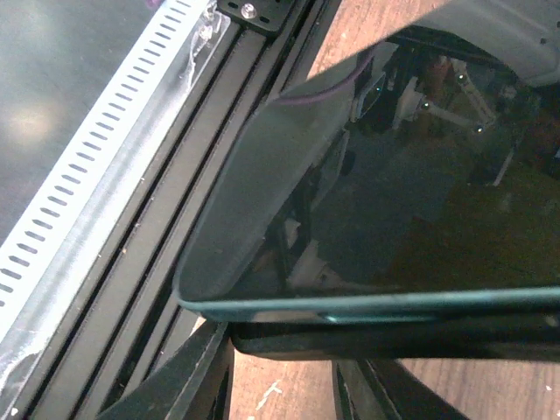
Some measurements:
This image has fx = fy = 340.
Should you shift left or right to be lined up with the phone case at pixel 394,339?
Right!
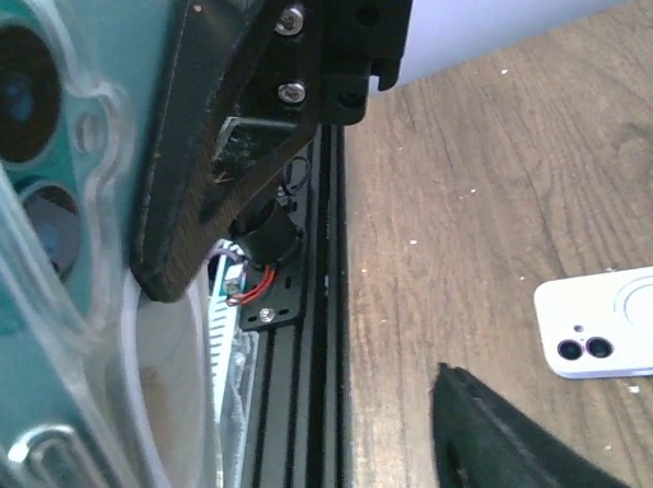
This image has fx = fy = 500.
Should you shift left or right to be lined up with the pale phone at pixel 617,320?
Right!
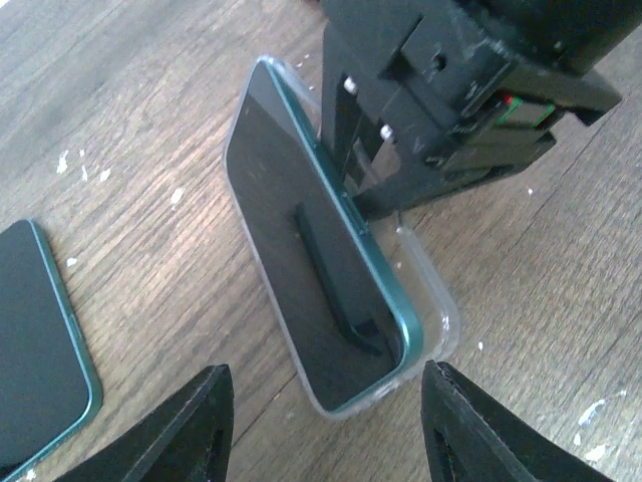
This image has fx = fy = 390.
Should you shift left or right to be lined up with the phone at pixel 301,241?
Left!
